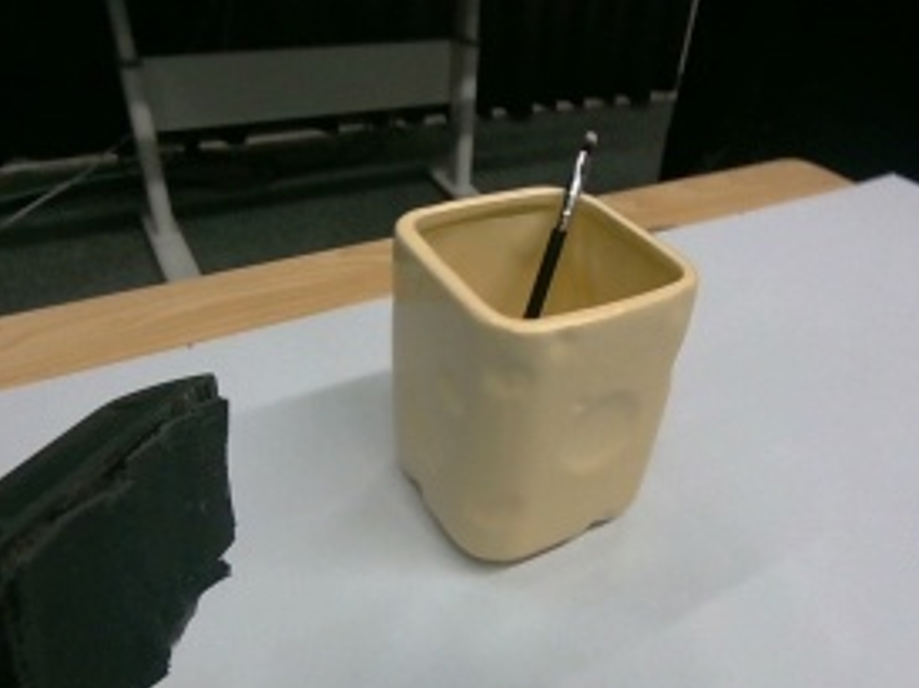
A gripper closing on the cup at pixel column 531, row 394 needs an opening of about 0.098 m.
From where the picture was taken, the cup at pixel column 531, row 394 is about 0.216 m away.
